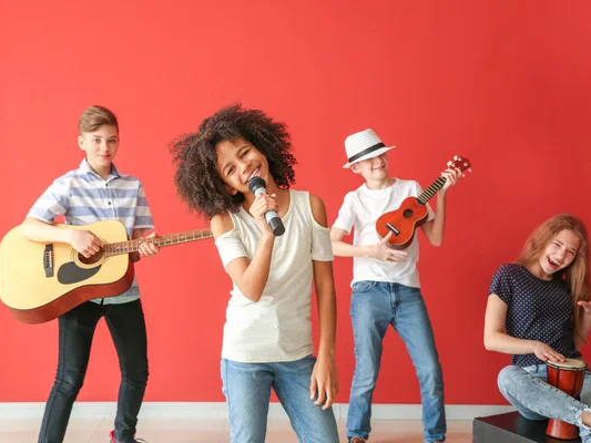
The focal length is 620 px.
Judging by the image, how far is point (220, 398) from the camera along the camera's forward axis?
3166 millimetres

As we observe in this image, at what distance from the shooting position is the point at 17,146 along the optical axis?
309cm

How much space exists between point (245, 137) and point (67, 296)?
1.12 metres

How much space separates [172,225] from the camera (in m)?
3.10

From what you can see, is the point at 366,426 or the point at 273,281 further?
the point at 366,426

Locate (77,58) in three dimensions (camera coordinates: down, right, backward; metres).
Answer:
(-0.80, -1.07, -3.07)

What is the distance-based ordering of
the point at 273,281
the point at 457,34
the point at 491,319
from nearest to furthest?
the point at 273,281 → the point at 491,319 → the point at 457,34

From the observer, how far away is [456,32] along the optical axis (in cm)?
300

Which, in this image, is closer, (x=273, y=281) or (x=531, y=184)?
(x=273, y=281)

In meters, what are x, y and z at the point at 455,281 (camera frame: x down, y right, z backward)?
(0.30, 0.79, -3.07)

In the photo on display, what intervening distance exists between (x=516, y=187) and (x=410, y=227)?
75 centimetres

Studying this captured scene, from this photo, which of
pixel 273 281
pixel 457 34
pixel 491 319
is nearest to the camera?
pixel 273 281

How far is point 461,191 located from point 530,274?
688 mm

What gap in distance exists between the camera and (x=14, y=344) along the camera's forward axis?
10.3 feet

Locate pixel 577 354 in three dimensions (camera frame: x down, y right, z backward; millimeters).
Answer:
(536, 1131, -2469)

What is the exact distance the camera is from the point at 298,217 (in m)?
1.69

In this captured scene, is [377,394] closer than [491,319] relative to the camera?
No

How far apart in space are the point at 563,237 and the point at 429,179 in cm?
78

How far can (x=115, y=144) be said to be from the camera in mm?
2533

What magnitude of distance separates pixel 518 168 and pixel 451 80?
54 cm

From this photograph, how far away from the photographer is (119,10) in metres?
3.06

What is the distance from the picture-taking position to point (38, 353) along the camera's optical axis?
3.15 m

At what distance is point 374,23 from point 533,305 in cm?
154
